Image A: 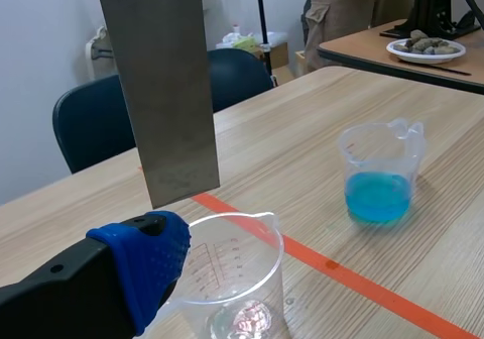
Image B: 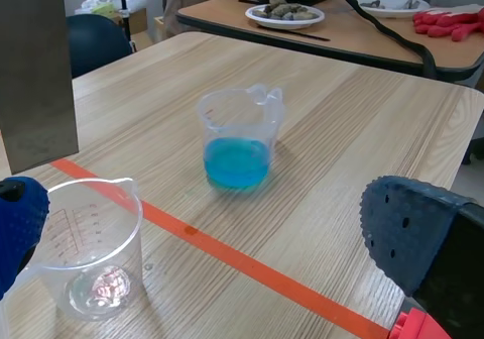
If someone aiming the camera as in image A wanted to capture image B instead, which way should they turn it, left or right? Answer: right
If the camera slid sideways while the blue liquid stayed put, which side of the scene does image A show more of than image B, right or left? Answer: left
